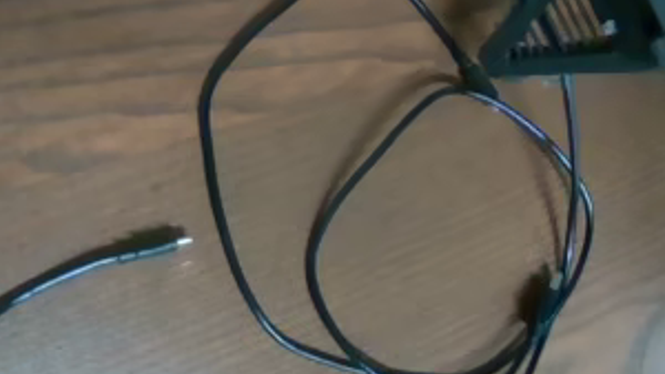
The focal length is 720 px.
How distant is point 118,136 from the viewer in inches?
12.16

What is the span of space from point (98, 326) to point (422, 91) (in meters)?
0.199

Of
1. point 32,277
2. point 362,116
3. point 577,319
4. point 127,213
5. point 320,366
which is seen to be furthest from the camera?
point 577,319

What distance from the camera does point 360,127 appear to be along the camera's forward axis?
1.188 ft

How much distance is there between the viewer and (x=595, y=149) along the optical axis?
0.431m

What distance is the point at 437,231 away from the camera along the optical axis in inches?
14.77

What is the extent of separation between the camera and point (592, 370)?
0.412 meters

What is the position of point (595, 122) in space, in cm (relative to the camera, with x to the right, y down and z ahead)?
(15.5, -3.7, 43.4)

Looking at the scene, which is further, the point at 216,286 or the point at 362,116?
the point at 362,116

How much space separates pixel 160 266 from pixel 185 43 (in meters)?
0.100

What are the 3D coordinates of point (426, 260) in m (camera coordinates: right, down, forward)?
(0.048, 0.038, 0.370)

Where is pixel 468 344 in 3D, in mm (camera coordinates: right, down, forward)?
(72, 83, 376)

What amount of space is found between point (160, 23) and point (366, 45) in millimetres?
104

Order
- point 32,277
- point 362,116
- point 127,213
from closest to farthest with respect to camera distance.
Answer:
point 32,277 < point 127,213 < point 362,116

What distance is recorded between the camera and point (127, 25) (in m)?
0.316

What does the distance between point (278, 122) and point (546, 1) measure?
132 millimetres

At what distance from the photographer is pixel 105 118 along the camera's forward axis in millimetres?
307

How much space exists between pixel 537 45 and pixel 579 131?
0.315 ft

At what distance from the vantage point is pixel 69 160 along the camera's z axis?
0.299 meters

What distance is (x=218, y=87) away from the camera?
33.2cm

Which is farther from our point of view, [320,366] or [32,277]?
[320,366]

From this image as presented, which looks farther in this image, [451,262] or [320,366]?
[451,262]

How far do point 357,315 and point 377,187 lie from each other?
65 mm
